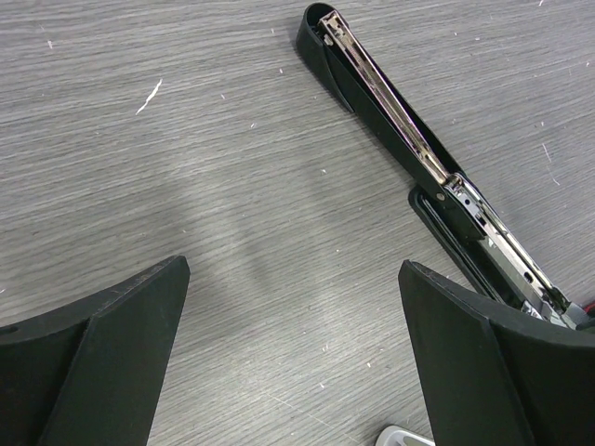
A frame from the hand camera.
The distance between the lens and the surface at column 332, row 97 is 246 millimeters.
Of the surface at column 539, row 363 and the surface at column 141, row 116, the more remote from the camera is the surface at column 141, row 116.
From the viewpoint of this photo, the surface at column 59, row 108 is 195 millimeters away.
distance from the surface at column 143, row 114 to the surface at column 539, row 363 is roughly 214 millimeters
